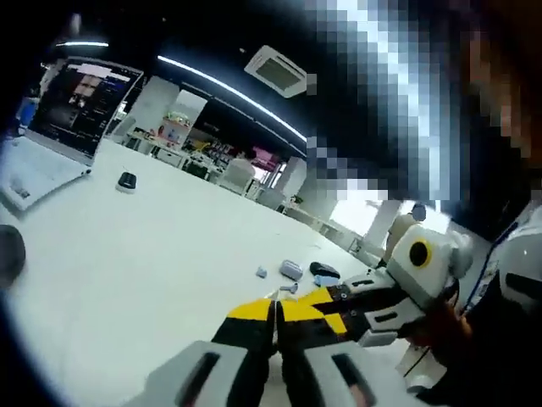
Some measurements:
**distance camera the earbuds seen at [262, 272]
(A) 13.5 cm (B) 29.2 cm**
B

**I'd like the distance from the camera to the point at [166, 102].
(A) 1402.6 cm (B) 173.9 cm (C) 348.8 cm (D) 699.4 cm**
C

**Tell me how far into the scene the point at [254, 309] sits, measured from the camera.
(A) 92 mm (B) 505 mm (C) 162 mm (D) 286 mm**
A

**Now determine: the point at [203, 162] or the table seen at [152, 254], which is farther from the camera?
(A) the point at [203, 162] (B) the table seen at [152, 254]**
A

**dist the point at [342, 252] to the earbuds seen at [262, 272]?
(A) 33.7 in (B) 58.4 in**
A

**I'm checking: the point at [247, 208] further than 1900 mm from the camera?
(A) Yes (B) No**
B

